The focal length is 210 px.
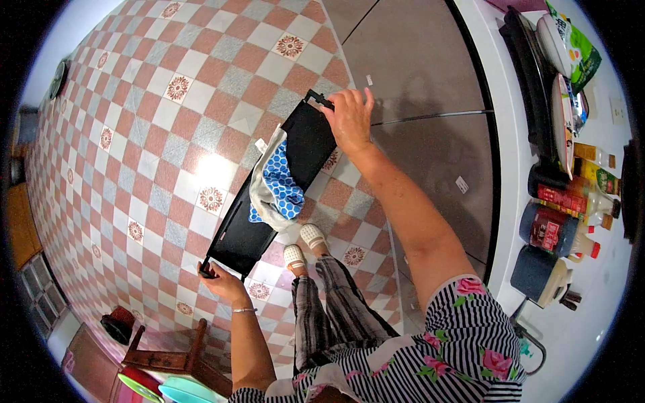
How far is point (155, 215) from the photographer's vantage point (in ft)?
2.860

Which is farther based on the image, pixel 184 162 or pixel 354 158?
pixel 184 162

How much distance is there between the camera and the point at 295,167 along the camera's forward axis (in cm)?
52.7

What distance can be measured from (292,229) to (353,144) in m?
0.752

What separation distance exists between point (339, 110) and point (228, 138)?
709 mm

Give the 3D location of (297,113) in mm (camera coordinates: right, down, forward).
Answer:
(-61, -186, 470)

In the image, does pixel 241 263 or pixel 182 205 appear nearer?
pixel 241 263

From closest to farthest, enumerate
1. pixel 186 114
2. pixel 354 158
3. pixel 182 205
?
pixel 354 158 < pixel 186 114 < pixel 182 205

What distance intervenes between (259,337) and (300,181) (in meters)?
0.421

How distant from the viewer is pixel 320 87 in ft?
2.997

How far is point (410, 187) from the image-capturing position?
0.325m

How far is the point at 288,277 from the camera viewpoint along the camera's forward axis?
1066mm

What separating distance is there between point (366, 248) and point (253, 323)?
0.898 meters

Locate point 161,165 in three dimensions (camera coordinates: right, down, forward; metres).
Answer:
(-0.845, -0.130, 0.826)

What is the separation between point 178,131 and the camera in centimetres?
81.5

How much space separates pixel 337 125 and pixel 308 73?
69.1cm

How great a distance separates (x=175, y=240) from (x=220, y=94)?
0.819 metres

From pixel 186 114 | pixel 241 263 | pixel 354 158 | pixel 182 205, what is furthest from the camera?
pixel 182 205

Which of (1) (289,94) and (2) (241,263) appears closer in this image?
(2) (241,263)

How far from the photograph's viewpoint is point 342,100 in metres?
0.363

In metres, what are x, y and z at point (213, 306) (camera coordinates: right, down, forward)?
(-0.707, 0.751, 1.043)

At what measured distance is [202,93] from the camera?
0.792 metres

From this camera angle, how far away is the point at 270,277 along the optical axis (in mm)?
1090
